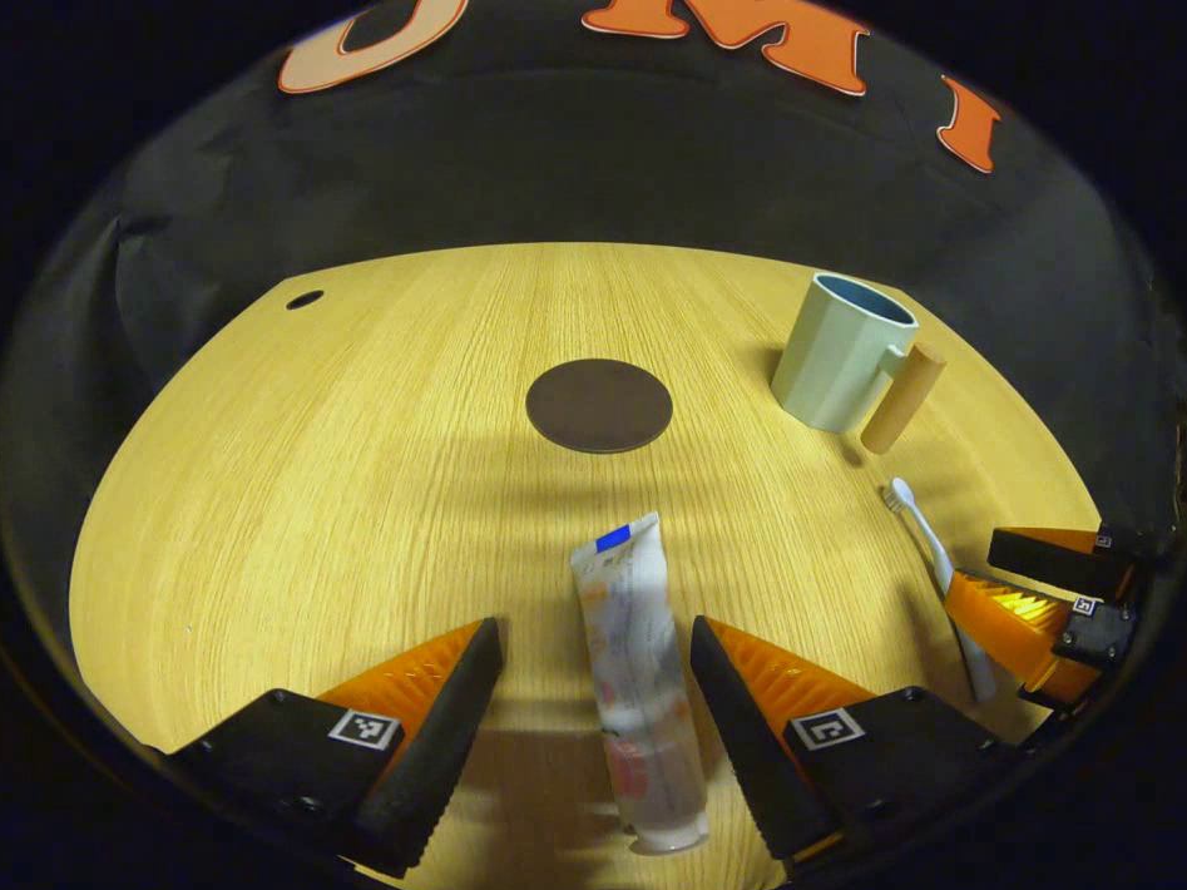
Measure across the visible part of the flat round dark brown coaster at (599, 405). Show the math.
Actual size ≈ 9.6 cm
Edges: (525, 406), (673, 406)
Size in pixels = 673 - 525 = 148 px
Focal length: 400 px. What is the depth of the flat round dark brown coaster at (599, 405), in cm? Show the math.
Distance = focal length · actual size / size in pixels = 400 · 9.6 / 148 = 25.9 cm
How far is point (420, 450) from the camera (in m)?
0.223
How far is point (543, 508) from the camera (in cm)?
20.1
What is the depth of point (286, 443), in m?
0.220
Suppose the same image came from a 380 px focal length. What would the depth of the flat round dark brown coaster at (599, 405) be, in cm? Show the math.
Distance = focal length · actual size / size in pixels = 380 · 9.6 / 148 = 24.6 cm
